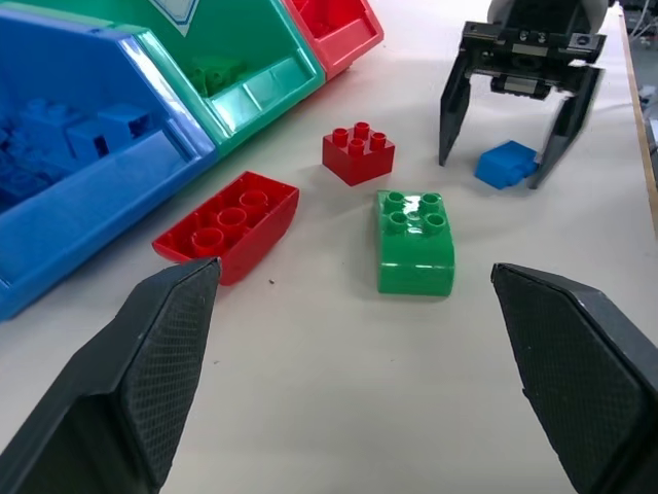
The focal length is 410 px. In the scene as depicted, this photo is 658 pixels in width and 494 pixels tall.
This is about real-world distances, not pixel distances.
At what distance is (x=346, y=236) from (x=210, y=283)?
0.369ft

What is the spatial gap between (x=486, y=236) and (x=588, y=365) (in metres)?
0.140

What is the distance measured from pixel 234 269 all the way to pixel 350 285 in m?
0.049

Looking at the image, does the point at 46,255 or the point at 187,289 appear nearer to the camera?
the point at 187,289

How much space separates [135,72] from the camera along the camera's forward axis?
0.181 metres

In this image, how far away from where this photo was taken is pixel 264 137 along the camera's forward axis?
0.894ft

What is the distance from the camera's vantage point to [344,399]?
134 mm

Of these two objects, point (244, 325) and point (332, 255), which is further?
point (332, 255)

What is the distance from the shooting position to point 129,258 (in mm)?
185

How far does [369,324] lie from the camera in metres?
0.159

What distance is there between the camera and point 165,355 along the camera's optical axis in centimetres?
6.8

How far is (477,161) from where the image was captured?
252 mm

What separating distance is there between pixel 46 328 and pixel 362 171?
0.167 m

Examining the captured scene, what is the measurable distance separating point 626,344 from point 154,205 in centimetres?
16.9

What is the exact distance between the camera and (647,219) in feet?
0.665

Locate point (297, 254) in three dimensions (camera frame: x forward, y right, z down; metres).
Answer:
(0.189, -0.015, 0.003)

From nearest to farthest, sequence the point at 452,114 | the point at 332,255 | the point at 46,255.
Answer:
the point at 46,255
the point at 332,255
the point at 452,114

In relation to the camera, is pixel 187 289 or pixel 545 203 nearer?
pixel 187 289

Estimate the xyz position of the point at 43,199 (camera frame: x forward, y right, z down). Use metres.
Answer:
(0.145, -0.103, -0.018)

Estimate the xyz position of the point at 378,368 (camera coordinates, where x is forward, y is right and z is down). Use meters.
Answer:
(0.144, 0.018, 0.043)

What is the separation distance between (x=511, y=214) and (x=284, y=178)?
0.127m

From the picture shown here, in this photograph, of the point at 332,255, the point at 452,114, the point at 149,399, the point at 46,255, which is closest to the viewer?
the point at 149,399

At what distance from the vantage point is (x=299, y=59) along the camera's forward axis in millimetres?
267
